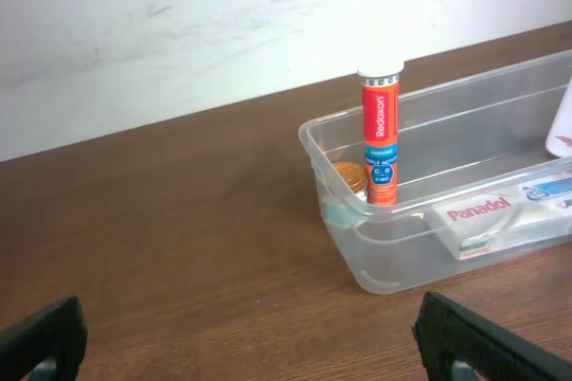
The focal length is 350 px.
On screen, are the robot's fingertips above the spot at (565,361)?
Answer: Yes
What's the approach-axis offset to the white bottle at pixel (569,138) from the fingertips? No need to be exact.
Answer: 10 in
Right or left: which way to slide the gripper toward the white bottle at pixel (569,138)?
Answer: Right
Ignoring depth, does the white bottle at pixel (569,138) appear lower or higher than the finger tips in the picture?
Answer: Higher
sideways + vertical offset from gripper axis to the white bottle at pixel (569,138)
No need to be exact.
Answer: 12 in to the right, then 1 in down
